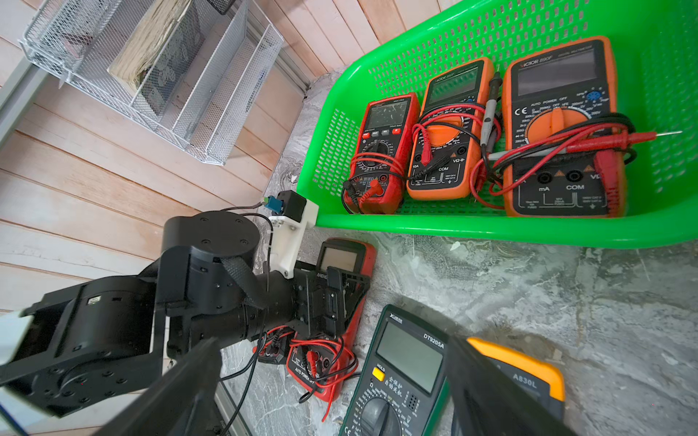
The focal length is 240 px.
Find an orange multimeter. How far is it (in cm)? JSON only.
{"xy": [444, 159], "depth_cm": 27.8}
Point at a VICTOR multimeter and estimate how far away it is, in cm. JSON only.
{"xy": [401, 394], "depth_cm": 23.9}
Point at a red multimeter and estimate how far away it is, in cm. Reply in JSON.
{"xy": [384, 144], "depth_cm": 34.1}
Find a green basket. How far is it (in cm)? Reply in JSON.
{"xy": [498, 29], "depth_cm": 28.6}
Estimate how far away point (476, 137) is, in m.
0.262
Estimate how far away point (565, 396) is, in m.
0.192
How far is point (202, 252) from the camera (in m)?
0.166
